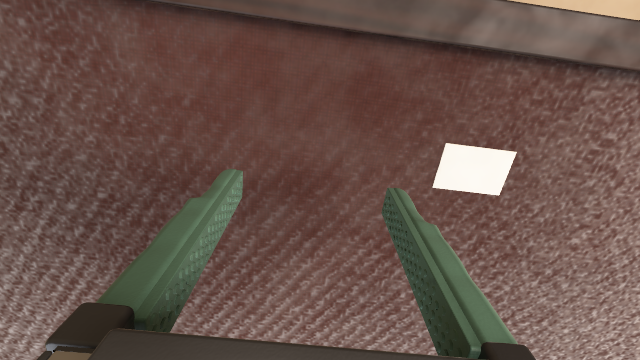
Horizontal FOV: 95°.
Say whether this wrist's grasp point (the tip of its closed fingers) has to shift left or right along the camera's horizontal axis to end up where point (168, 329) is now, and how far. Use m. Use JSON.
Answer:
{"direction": "left", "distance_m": 0.041}

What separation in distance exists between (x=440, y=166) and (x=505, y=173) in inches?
2.21

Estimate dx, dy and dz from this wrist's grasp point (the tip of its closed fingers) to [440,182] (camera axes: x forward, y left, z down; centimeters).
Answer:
(8.4, -10.6, -0.5)

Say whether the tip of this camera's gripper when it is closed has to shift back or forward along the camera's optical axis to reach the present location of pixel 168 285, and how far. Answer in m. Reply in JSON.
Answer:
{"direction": "back", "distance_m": 0.086}

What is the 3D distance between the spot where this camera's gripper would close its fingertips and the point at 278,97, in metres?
0.09

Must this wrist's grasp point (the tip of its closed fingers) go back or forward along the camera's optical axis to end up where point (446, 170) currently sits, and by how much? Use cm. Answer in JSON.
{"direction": "forward", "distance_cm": 7.9}

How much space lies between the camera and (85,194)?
257 mm

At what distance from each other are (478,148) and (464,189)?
0.122 ft

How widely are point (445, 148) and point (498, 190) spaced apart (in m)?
0.06

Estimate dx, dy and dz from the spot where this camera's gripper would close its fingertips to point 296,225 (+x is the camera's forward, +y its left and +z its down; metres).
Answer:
(0.101, 0.018, 0.035)

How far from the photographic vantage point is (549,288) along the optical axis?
0.30 m

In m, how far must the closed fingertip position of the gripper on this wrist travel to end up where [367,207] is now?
0.11

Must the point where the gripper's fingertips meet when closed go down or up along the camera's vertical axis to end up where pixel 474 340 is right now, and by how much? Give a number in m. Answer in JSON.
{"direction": "down", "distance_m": 0.035}

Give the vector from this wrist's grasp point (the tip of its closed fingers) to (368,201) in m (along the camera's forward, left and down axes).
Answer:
(0.092, -0.046, 0.012)

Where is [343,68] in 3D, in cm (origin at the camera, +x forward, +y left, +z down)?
(21.7, -1.7, -8.2)

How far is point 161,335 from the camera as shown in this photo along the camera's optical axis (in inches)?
2.21

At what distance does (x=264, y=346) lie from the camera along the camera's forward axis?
0.06 m

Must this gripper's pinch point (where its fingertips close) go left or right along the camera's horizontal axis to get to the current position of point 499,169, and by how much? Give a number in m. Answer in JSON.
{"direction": "right", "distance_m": 0.154}

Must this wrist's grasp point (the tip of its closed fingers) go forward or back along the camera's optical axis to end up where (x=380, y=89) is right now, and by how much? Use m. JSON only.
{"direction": "forward", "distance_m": 0.055}

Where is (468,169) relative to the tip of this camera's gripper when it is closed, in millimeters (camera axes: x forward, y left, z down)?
(79, -128, -16)
